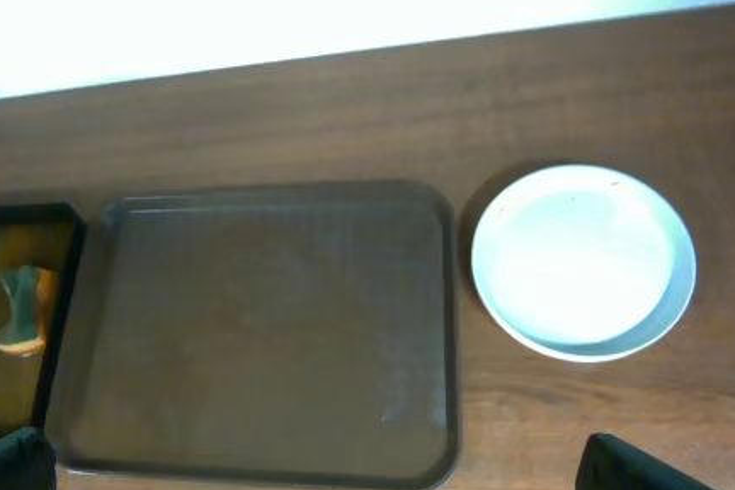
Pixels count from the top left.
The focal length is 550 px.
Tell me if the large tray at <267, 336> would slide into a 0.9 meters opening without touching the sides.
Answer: Yes.
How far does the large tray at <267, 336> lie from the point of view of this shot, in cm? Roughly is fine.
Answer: 56 centimeters.
